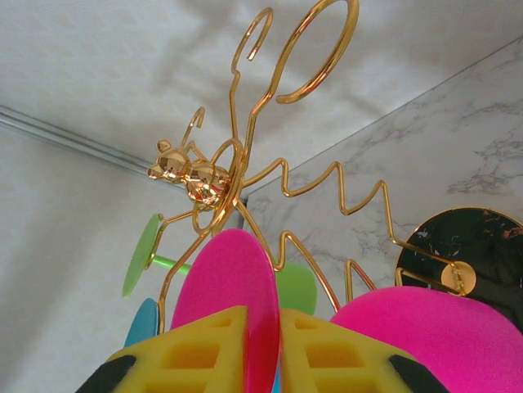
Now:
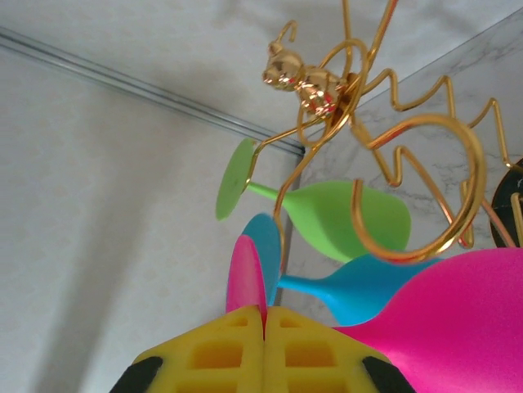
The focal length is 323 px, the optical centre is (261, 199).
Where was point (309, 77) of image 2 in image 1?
[196, 171]
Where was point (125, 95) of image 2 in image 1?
[62, 149]
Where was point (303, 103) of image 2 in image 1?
[189, 194]
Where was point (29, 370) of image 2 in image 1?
out of view
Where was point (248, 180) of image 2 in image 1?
[152, 255]
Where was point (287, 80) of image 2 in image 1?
[172, 175]
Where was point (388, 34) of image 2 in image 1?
[310, 111]
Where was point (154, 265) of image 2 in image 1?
[79, 329]
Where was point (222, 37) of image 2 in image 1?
[160, 103]
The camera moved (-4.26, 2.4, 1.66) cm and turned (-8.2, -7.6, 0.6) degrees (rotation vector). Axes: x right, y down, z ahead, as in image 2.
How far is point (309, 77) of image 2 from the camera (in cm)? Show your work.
Match in image 1: (196, 171)
Lens distortion: small
With the camera's turn undone = (196, 171) rotated by (8.2, 7.6, -0.6) degrees = (238, 125)
Parallax in x = 238 - 309 = -71 px
Pixels from centre = 238 - 261 = -23 px
Depth = (focal length * move right - pixels from centre * move ahead) / parallax = (323 * (-4.26) - (-23) * 1.66) / (-71) = (-1375.98 - (-38.18)) / (-71) = -1337.8 / (-71) = 18.8 cm
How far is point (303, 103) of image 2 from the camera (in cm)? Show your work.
Match in image 1: (189, 194)
Lens distortion: small
With the camera's turn undone = (189, 194) rotated by (8.2, 7.6, -0.6) degrees = (232, 148)
Parallax in x = 232 - 303 = -71 px
Pixels from centre = 232 - 261 = -29 px
Depth = (focal length * move right - pixels from centre * move ahead) / parallax = (323 * (-4.26) - (-29) * 1.66) / (-71) = (-1375.98 - (-48.14)) / (-71) = -1327.84 / (-71) = 18.7 cm
